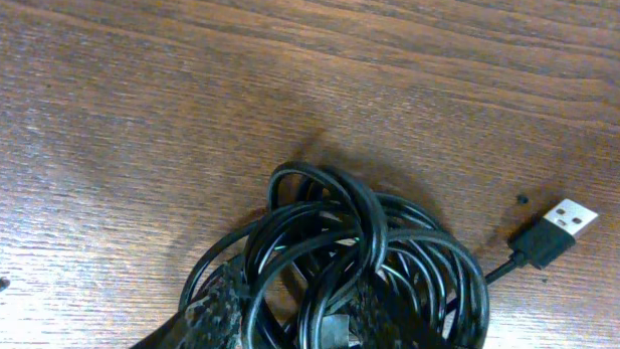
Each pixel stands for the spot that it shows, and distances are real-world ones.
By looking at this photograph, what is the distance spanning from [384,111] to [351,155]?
0.77 inches

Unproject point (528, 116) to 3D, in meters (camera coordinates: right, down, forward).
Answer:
(0.084, -0.022, 0.125)

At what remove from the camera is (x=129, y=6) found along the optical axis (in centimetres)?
9.7

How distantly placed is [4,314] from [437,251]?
0.493ft

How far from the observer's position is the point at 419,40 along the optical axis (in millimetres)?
113

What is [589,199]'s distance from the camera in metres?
0.137

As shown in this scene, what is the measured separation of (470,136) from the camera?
0.403ft

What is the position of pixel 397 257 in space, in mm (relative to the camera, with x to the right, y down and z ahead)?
(31, 30, 116)

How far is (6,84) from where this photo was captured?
0.315 feet

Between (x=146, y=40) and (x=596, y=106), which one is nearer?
(x=146, y=40)

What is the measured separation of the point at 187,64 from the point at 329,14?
0.049 metres

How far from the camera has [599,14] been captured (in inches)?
4.77

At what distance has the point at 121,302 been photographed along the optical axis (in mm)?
115

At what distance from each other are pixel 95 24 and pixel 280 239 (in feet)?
0.283

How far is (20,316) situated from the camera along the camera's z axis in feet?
0.363

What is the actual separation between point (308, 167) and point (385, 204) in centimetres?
3.2

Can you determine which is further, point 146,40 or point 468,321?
point 468,321

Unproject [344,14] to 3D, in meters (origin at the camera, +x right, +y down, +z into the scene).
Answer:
(0.011, -0.053, 0.107)

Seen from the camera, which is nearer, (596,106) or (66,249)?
(66,249)

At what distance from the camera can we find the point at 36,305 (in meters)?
0.111

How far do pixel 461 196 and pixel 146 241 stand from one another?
11.8 cm
